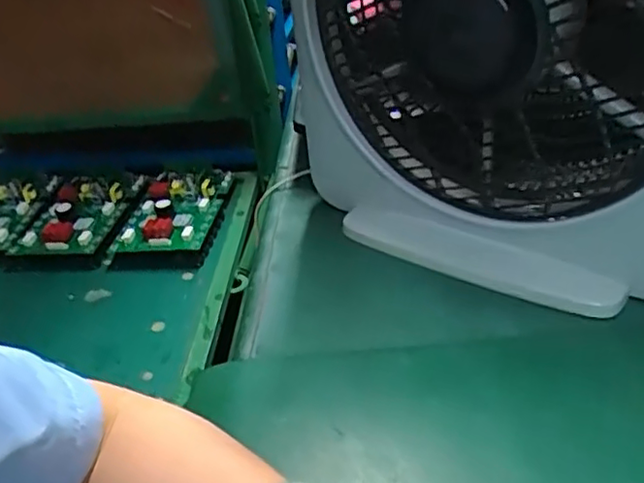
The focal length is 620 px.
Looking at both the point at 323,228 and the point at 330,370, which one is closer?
the point at 330,370

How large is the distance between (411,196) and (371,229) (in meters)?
0.05

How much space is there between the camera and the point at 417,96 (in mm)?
507

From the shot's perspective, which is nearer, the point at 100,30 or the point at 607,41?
the point at 607,41

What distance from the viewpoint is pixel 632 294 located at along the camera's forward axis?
49.6 cm

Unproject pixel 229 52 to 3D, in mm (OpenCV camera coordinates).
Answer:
(-122, -249, 821)

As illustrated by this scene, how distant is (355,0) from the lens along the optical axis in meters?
0.57

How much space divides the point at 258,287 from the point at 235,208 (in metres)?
0.36

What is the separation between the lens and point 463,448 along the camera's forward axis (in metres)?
0.41

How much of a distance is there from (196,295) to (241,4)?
14.27 inches

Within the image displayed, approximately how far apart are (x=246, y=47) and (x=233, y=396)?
1.717ft

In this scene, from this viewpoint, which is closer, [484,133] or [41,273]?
[484,133]

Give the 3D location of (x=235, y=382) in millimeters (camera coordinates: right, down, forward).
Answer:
(-64, 104, 458)

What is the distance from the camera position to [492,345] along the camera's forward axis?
470 mm

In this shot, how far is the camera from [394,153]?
0.57 meters

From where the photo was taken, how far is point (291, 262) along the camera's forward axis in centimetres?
57.4

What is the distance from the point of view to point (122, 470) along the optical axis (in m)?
0.35

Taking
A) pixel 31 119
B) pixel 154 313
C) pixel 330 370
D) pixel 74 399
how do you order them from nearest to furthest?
1. pixel 74 399
2. pixel 330 370
3. pixel 154 313
4. pixel 31 119

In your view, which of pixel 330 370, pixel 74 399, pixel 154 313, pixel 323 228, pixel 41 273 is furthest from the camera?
pixel 41 273

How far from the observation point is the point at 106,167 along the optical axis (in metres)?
0.97

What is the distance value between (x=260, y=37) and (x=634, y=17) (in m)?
0.47

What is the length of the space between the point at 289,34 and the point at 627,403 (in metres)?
0.65

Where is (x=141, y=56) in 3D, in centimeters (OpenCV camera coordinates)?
(-23.9, -24.4, 82.1)
